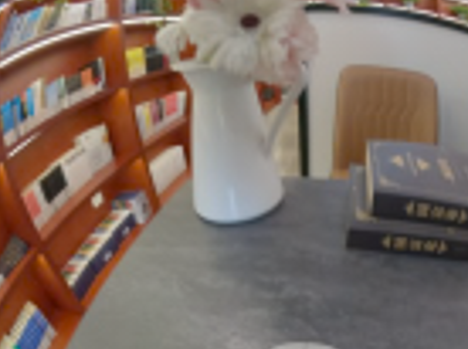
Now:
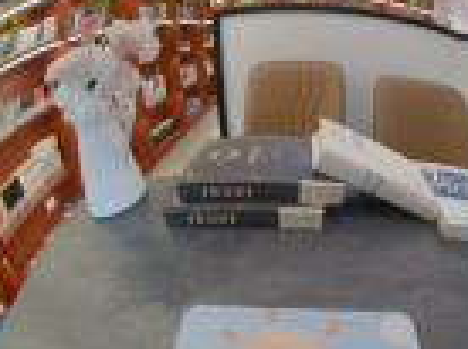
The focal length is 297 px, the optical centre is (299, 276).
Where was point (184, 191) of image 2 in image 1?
[381, 203]
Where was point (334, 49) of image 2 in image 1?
[423, 60]
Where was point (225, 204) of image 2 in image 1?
[433, 228]
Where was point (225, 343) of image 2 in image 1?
out of view
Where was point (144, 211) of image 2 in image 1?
[290, 221]
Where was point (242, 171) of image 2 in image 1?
[448, 188]
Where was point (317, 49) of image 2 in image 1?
[406, 58]
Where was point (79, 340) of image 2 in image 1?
out of view
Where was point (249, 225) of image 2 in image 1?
[456, 257]
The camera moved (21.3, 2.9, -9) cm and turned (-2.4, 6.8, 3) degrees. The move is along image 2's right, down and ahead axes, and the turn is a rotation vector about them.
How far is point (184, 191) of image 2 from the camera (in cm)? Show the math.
In image 1: (381, 203)
Lens distortion: too large to triangulate
Depth ≈ 39.5 cm
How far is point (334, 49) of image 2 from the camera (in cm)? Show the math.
In image 1: (423, 60)
Lens distortion: too large to triangulate
Depth ≈ 100.7 cm
